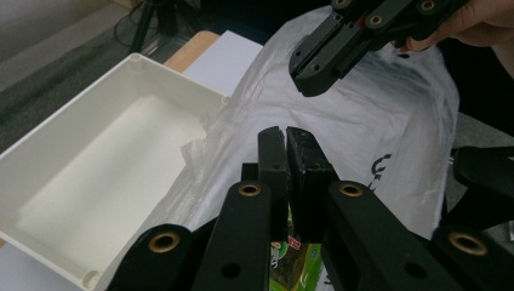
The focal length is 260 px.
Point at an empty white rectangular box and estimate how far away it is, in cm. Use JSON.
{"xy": [91, 182], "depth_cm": 38.7}
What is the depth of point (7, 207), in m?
0.336
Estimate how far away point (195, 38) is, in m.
0.617
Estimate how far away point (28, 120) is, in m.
1.220
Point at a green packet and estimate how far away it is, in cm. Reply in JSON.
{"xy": [297, 264], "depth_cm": 34.4}
